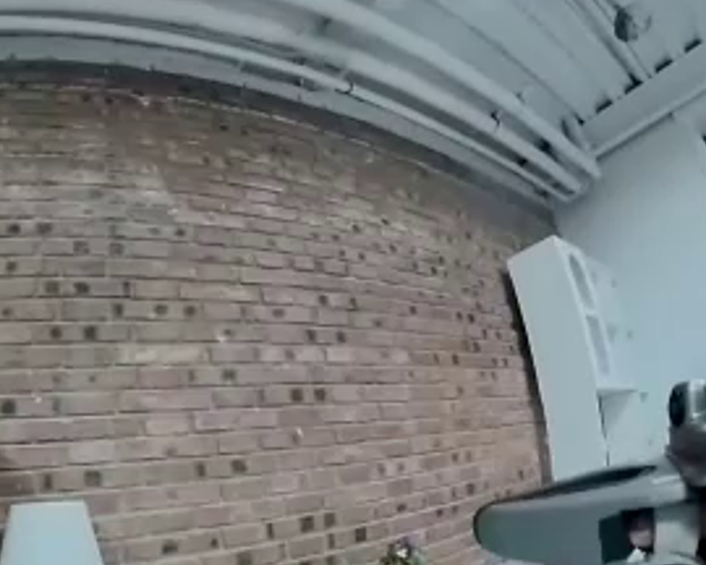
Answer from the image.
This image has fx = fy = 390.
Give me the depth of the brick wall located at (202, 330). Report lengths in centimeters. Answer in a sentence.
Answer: Seen from the camera, the brick wall located at (202, 330) lies at a depth of 98.4 centimeters.
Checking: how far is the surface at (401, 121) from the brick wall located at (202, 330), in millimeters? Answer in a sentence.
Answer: Measured in 3D, the distance from the surface at (401, 121) to the brick wall located at (202, 330) is 1593 millimeters.
